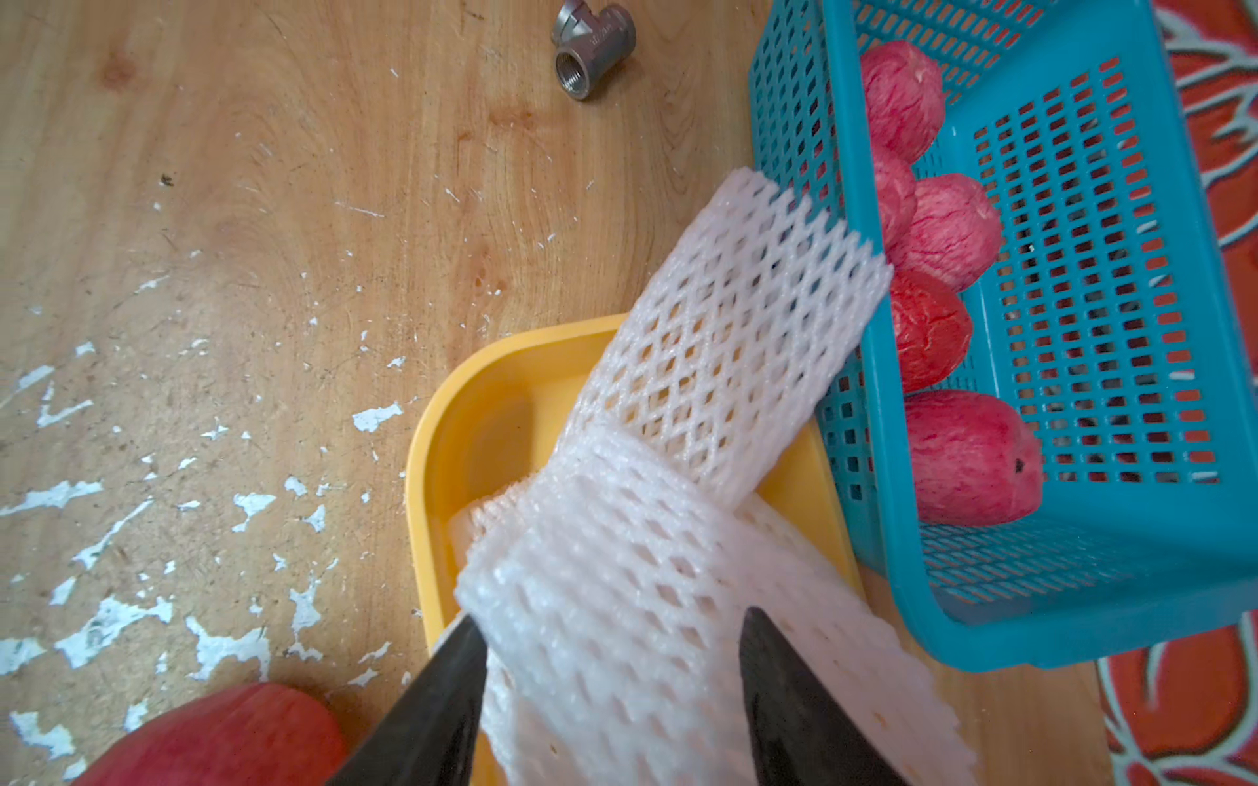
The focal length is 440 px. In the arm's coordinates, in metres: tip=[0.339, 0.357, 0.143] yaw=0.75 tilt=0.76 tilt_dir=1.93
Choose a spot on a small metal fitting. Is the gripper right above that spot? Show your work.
Small metal fitting: at (596, 42)
Where the gripper would land: (529, 555)
Gap right in the image ≈ 0.019 m
Gap up in the image ≈ 0.253 m
Image right, in the arm's axes = (cos(yaw), sin(yaw)) = (cos(0.75), sin(0.75)) = (0.732, 0.682)
Image up, in the arm's axes = (-sin(yaw), cos(yaw)) = (-0.682, 0.732)
Move = gap right · image right + gap up · image up = 0.019 · (0.732, 0.682) + 0.253 · (-0.682, 0.732) = (-0.159, 0.198) m
Target = tip + move = (0.339, 0.357) + (-0.159, 0.198) = (0.180, 0.555) m
Length of the move = √((-0.159)² + 0.198²) = 0.254 m
Lined up (within 0.02 m)? 0.254 ≥ 0.02, so no
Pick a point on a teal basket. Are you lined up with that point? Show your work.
Teal basket: at (1107, 334)
Where the gripper would land: (529, 555)
Gap right in the image ≈ 0.345 m
Gap up in the image ≈ 0.120 m
Image right, in the arm's axes = (cos(yaw), sin(yaw)) = (cos(0.75), sin(0.75)) = (0.732, 0.682)
Image up, in the arm's axes = (-sin(yaw), cos(yaw)) = (-0.682, 0.732)
Move = gap right · image right + gap up · image up = 0.345 · (0.732, 0.682) + 0.120 · (-0.682, 0.732) = (0.171, 0.323) m
Target = tip + move = (0.339, 0.357) + (0.171, 0.323) = (0.510, 0.680) m
Length of the move = √(0.171² + 0.323²) = 0.365 m
Lined up (within 0.02 m)? 0.365 ≥ 0.02, so no
